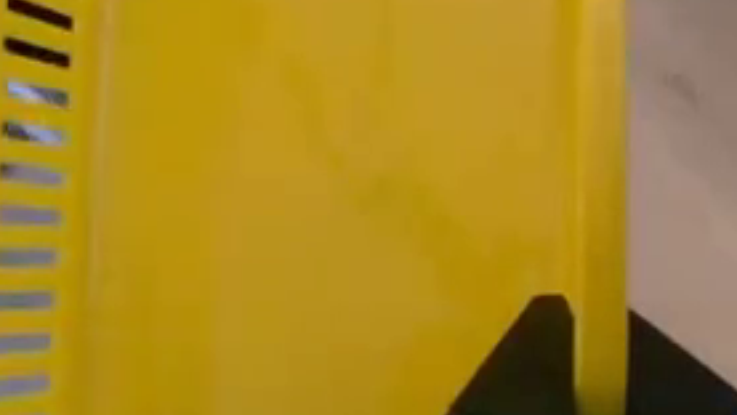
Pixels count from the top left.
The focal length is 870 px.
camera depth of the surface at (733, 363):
32.7 cm
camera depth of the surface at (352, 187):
15.9 cm
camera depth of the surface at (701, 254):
34.4 cm
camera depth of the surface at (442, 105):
15.5 cm
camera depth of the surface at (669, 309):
34.6 cm
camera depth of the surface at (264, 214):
16.3 cm
